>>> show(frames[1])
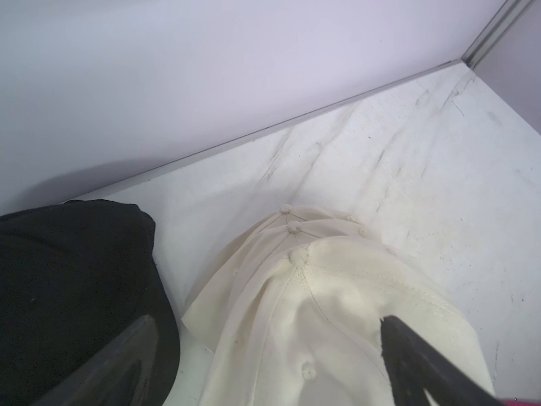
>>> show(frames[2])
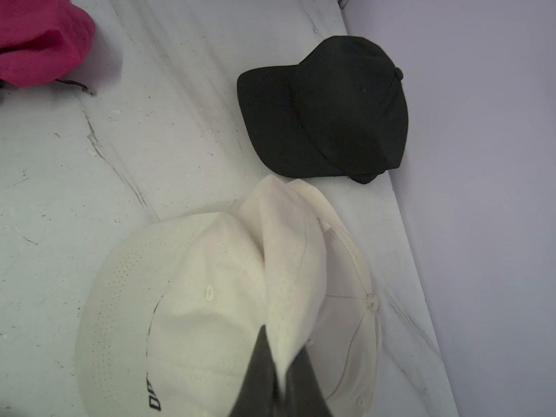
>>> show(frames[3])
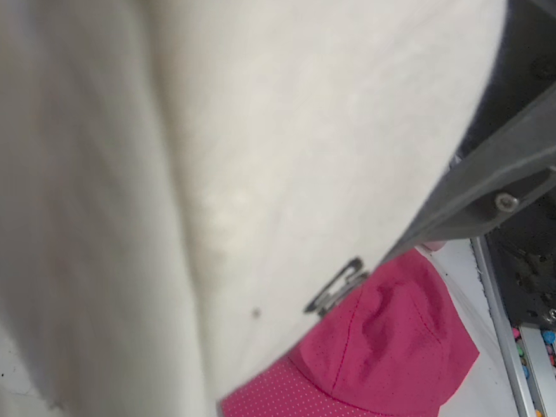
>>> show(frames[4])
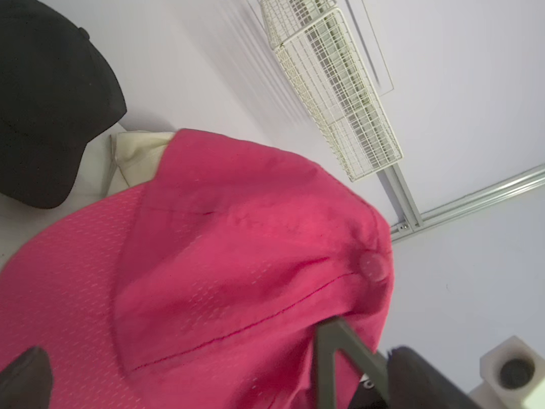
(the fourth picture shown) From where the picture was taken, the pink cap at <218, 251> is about 7.5 inches away.
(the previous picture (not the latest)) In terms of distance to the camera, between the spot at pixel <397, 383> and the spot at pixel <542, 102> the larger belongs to the spot at pixel <397, 383>.
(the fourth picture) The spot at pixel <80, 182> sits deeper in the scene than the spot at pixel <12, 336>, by 11.2 inches.
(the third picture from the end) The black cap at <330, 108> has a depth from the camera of 11.5 inches.
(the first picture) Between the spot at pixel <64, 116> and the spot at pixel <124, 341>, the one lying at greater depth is the spot at pixel <64, 116>.
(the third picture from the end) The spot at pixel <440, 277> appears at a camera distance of 14.7 inches.
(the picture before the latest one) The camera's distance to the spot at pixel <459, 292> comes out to 18.8 inches.
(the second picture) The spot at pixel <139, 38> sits 12.3 inches from the camera.
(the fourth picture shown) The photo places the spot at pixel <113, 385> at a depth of 7.0 inches.
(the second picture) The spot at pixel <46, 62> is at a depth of 8.9 inches.
